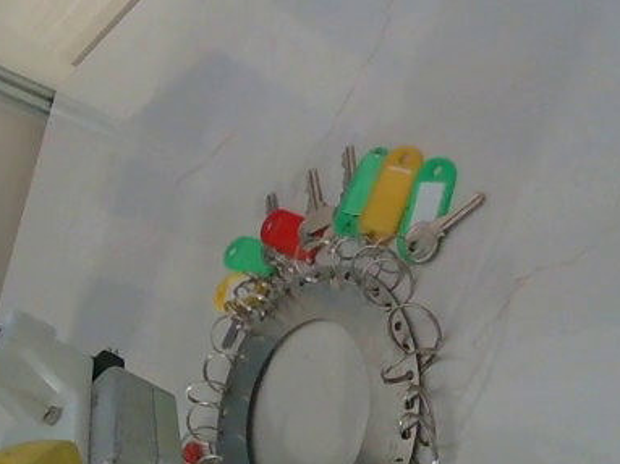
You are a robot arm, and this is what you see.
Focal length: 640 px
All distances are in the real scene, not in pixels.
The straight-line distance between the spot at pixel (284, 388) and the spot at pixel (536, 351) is 140 millimetres.
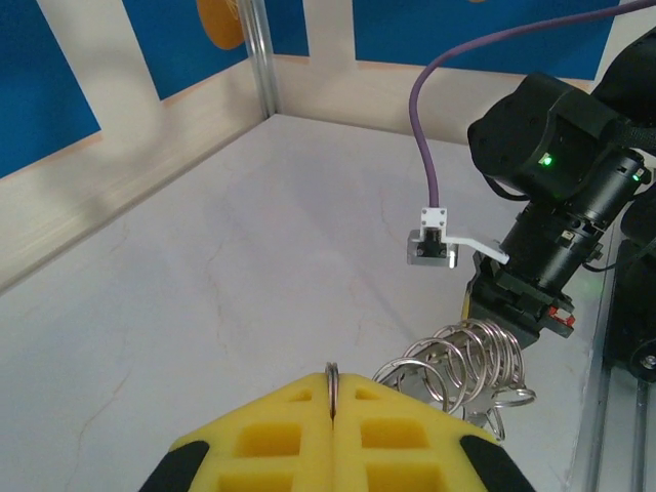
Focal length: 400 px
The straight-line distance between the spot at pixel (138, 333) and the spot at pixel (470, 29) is 677 millimetres.
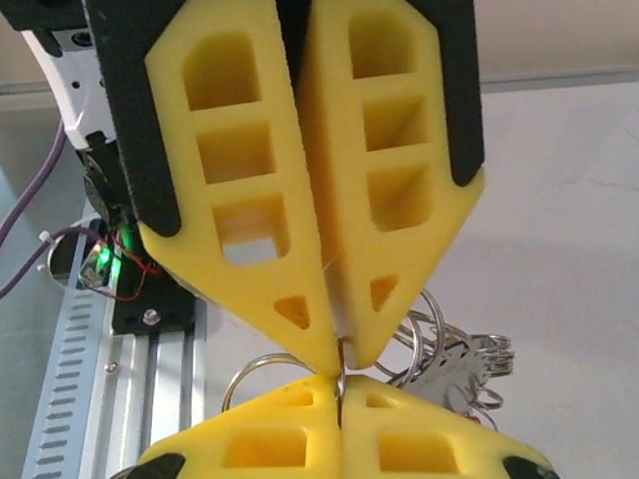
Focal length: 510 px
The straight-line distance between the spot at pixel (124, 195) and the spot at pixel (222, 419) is 342 millimetres.
